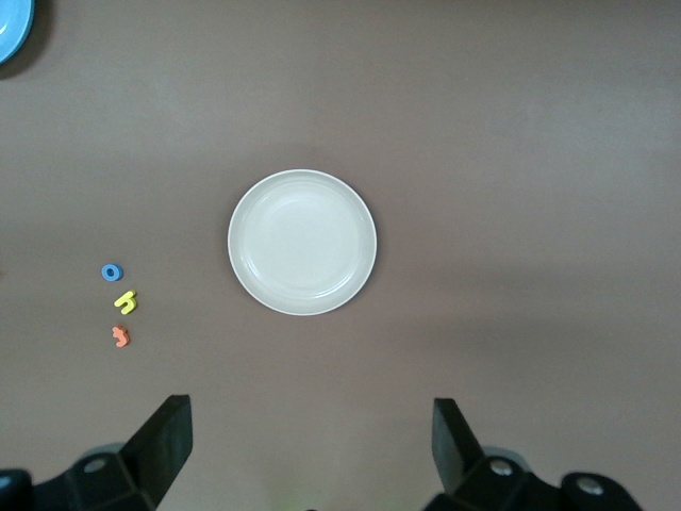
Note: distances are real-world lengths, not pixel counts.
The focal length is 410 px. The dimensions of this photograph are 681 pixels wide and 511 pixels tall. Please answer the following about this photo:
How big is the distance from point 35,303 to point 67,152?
0.748ft

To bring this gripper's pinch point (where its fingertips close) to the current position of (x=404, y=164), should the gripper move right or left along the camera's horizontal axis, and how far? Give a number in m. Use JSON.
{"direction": "right", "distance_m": 0.094}

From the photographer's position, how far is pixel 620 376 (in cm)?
60.8

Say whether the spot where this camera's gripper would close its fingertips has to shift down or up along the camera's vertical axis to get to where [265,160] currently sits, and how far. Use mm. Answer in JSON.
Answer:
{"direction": "up", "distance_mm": 190}

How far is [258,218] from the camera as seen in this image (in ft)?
1.84

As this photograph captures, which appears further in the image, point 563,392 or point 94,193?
point 563,392

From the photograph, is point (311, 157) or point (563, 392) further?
point (563, 392)

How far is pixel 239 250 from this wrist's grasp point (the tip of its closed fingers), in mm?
425

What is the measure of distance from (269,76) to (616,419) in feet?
2.33

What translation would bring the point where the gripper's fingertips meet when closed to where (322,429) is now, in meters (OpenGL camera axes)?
(-0.020, -0.205, -0.467)

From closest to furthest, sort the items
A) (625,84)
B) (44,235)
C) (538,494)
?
(538,494), (625,84), (44,235)

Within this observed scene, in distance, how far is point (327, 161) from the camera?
0.55 m

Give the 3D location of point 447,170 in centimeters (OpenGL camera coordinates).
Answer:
(14.0, 11.6, -55.4)

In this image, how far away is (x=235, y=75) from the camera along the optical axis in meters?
0.53

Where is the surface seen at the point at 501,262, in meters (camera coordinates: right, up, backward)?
(0.223, -0.007, -0.577)

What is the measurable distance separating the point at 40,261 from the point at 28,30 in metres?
0.30

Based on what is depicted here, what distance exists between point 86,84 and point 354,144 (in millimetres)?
362

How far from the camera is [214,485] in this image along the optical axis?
65.3 centimetres

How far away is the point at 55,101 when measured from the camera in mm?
542

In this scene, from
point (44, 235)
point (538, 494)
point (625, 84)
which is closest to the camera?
point (538, 494)

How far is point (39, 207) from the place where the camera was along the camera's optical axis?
1.869 ft

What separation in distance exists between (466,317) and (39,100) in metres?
0.65

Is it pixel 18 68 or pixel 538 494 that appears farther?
pixel 18 68

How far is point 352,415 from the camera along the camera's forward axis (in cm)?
62.6

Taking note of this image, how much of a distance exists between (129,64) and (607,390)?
0.82 metres

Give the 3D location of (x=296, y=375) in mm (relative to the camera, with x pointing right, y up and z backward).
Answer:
(-70, -176, -614)

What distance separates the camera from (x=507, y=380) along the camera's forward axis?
2.005 feet
